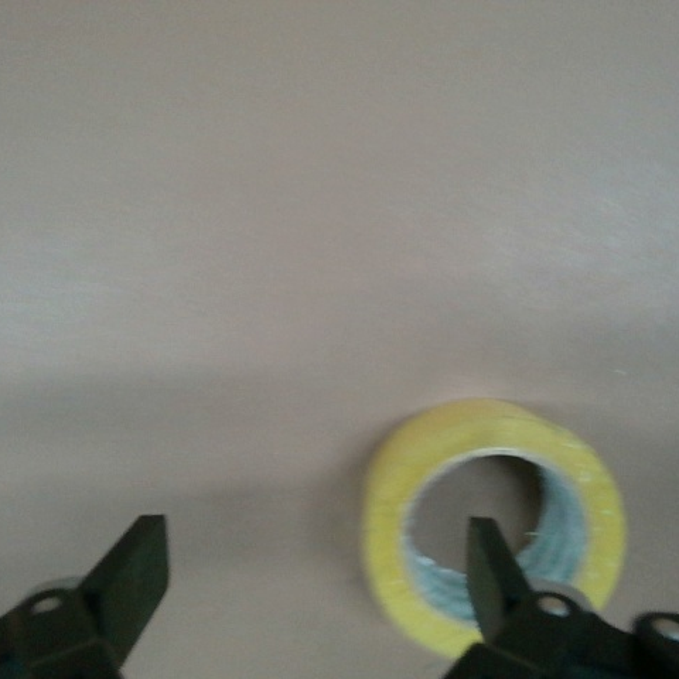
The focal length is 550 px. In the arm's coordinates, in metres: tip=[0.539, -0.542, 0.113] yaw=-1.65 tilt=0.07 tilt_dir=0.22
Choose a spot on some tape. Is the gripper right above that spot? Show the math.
Tape: pixel (386, 521)
Going straight down, the gripper lands at: (335, 464)
Gap right in the image ≈ 0.023 m
Gap up in the image ≈ -0.012 m
Image right, in the arm's axes = (cos(yaw), sin(yaw)) = (cos(-1.65), sin(-1.65)) = (-0.079, -0.997)
Image up, in the arm's axes = (-sin(yaw), cos(yaw)) = (0.997, -0.079)
Move = gap right × image right + gap up × image up = 0.023 × (-0.079, -0.997) + (-0.012) × (0.997, -0.079) = (-0.014, -0.022) m
Goal = tip + move = (0.539, -0.542) + (-0.014, -0.022) = (0.525, -0.564) m
Distance to move = √((-0.014)² + (-0.022)²) = 0.026 m
Lined up (within 0.02 m)? 0.026 ≥ 0.02, so no
